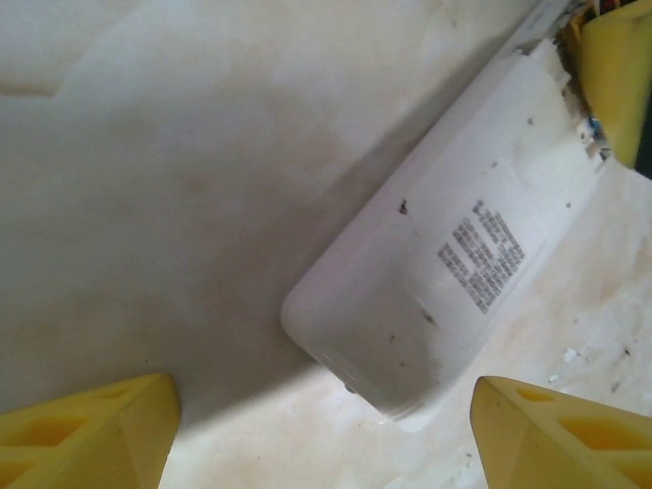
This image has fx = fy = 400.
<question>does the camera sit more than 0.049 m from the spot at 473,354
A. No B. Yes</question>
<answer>B.</answer>
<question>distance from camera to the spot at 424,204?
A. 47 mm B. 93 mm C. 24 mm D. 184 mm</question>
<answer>B.</answer>
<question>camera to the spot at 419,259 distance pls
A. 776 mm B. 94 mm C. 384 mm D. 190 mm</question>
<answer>B.</answer>
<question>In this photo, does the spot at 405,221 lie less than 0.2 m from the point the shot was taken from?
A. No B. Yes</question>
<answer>B.</answer>
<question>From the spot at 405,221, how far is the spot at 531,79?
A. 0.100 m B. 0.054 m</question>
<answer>B.</answer>
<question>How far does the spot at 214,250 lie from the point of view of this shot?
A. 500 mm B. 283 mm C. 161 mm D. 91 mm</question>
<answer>D.</answer>
